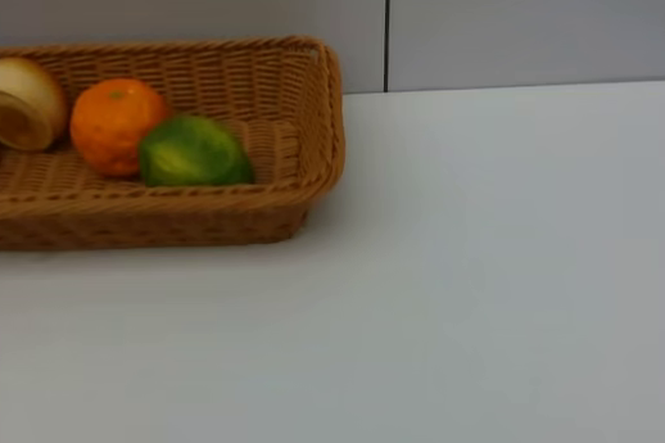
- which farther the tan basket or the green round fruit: the tan basket
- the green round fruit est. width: 2.7in
